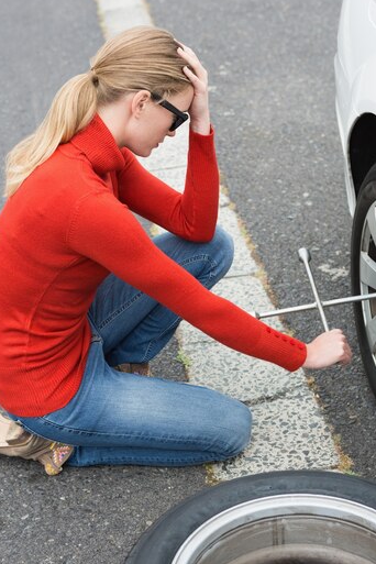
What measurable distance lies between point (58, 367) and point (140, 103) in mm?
761

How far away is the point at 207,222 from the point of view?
9.46 ft

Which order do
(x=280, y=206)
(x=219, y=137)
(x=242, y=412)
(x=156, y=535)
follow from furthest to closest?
1. (x=219, y=137)
2. (x=280, y=206)
3. (x=242, y=412)
4. (x=156, y=535)

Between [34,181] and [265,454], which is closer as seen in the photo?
[34,181]

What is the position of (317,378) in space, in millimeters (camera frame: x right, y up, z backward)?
(432, -323, -3150)

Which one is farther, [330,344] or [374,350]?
[374,350]

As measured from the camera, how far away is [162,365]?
3287 mm

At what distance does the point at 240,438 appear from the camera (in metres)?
2.77

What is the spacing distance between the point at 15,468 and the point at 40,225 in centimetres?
89

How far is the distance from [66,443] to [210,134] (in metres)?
0.99

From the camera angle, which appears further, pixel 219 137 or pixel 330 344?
pixel 219 137

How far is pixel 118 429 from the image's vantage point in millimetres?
2658

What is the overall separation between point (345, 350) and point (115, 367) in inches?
36.1

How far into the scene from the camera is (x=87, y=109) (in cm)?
237

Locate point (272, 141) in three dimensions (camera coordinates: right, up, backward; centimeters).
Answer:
(44, 73, -493)

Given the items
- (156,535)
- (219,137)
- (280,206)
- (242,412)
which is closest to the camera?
(156,535)

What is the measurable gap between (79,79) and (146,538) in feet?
3.74

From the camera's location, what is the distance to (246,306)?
139 inches

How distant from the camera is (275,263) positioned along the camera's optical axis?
3.81m

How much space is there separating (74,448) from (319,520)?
2.77 feet

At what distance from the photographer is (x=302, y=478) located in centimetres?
232

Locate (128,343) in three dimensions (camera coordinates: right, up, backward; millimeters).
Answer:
(-192, -197, -3021)

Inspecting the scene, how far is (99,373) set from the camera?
106 inches
